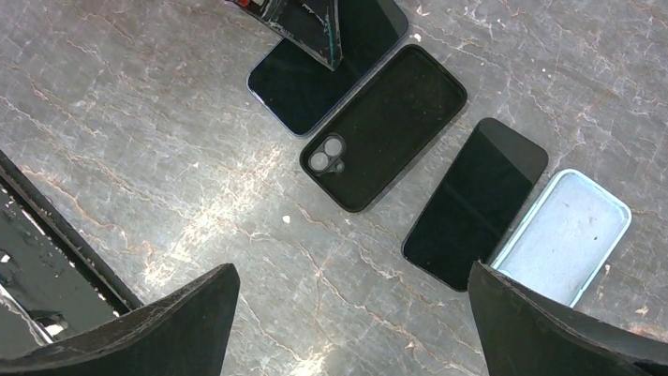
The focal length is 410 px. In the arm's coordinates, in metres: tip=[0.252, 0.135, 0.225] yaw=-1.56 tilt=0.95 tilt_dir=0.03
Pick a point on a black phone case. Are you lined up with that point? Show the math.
Black phone case: at (410, 98)
Going straight down, the gripper lands at: (363, 260)
Error right in the image ≈ 0.045 m
Error up in the image ≈ 0.145 m
Image right, in the arm's axes = (cos(yaw), sin(yaw)) = (cos(-1.56), sin(-1.56)) = (0.011, -1.000)
Image up, in the arm's axes = (-sin(yaw), cos(yaw)) = (1.000, 0.011)
Move = error right × image right + error up × image up = 0.045 × (0.011, -1.000) + 0.145 × (1.000, 0.011) = (0.145, -0.043) m
Goal = tip + move = (0.252, 0.135) + (0.145, -0.043) = (0.397, 0.092) m
Distance to move = √(0.145² + (-0.043)²) = 0.151 m
Lined up (within 0.02 m)? 0.151 ≥ 0.02, so no
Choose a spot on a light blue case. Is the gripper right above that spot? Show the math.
Light blue case: at (571, 230)
Going straight down, the gripper lands at: (363, 260)
Error right in the image ≈ 0.182 m
Error up in the image ≈ 0.025 m
Image right, in the arm's axes = (cos(yaw), sin(yaw)) = (cos(-1.56), sin(-1.56)) = (0.011, -1.000)
Image up, in the arm's axes = (-sin(yaw), cos(yaw)) = (1.000, 0.011)
Move = error right × image right + error up × image up = 0.182 × (0.011, -1.000) + 0.025 × (1.000, 0.011) = (0.027, -0.182) m
Goal = tip + move = (0.252, 0.135) + (0.027, -0.182) = (0.279, -0.047) m
Distance to move = √(0.027² + (-0.182)²) = 0.184 m
Lined up (within 0.02 m)? 0.184 ≥ 0.02, so no
